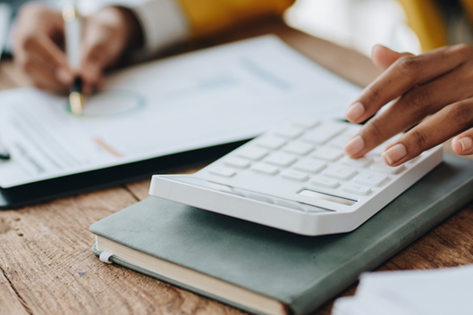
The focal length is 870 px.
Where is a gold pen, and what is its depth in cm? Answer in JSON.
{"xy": [71, 32], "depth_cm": 77.3}
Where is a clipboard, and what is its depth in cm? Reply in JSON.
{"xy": [133, 133], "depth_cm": 65.5}
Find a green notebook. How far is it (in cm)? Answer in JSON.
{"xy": [272, 252], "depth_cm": 45.2}
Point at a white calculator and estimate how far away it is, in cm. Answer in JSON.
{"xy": [297, 180], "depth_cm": 50.5}
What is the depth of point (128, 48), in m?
0.86
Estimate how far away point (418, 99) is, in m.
0.57
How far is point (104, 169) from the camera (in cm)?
59.1
